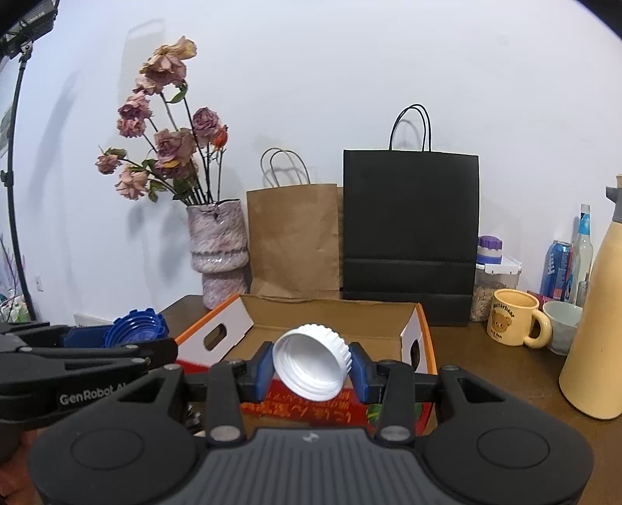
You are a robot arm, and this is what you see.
Q: What's the camera's distance to the yellow mug seen at column 513, row 319? [cm] Tell me briefly.
A: 41.2 cm, roughly.
Q: Out of the white cap seen at column 311, row 365 and the point at column 489, row 296, which is closer in? Answer in a sentence.
A: The white cap seen at column 311, row 365 is closer.
Q: how far is it the yellow mug seen at column 513, row 319 to the white cap seen at column 311, row 365
[cm] Answer in a sentence.
A: I get 44.8 cm.
Q: Give me the range from the camera to the point at column 111, row 307. [cm] Answer in a sentence.
A: The depth is 90.1 cm.
Q: What's the depth of the point at column 107, row 357 in this frame? [cm] Tell me briefly.
A: Looks like 10.7 cm.
